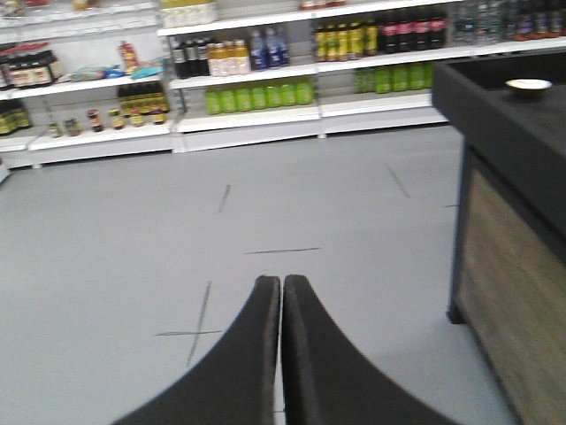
In this image, the depth of the table at <513, 123> is roughly 0.70 meters.
Between the point at <377, 87> and the point at <239, 179>, the object deeper in the scene is the point at <377, 87>.
Relative to the camera, the point at <16, 54> sits at a depth of 2.71 meters.
The point at <320, 199> lies at roughly 2.10 meters from the camera.
Seen from the camera, the point at <268, 283> lies at a depth of 0.11 meters.
When the point at <399, 39> and the point at <53, 344> are compared by distance to the camera, the closer is the point at <53, 344>.
